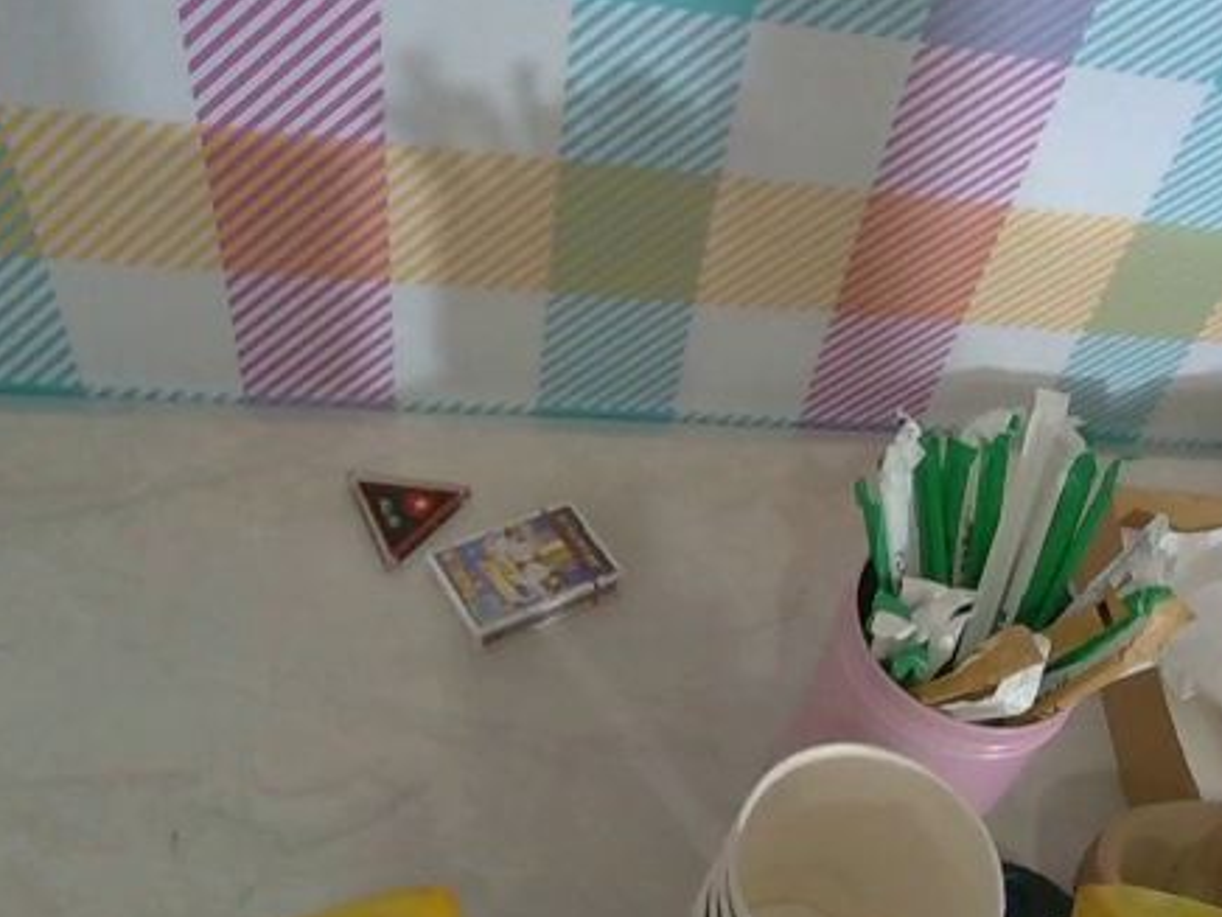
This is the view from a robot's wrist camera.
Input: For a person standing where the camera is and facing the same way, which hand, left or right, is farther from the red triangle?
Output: Right
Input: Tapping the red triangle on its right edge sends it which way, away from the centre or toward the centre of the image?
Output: Away from the centre
